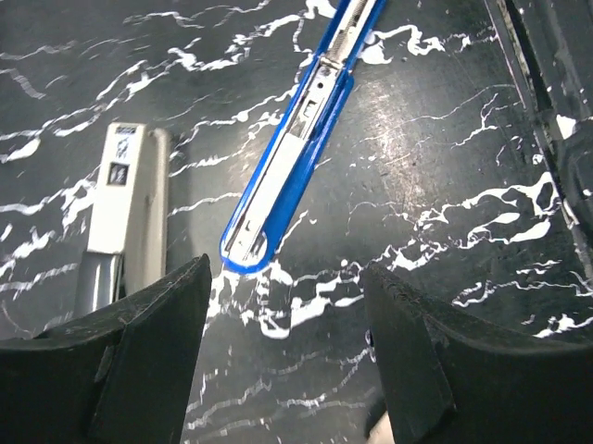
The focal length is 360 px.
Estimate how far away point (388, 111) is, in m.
0.242
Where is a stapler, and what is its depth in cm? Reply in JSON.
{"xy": [122, 263], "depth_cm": 21.1}
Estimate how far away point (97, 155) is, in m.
0.263
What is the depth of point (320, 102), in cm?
22.3
